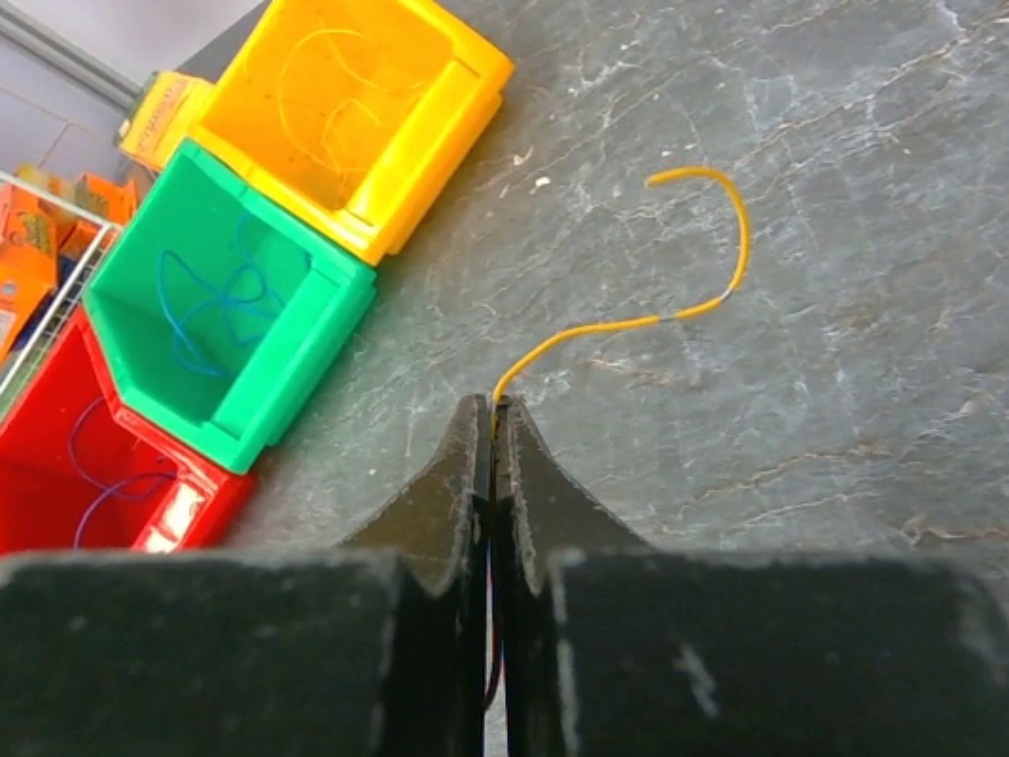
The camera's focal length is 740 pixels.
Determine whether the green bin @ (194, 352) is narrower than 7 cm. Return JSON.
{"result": false}

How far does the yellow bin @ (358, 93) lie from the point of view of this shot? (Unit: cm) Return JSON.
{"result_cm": 48.5}

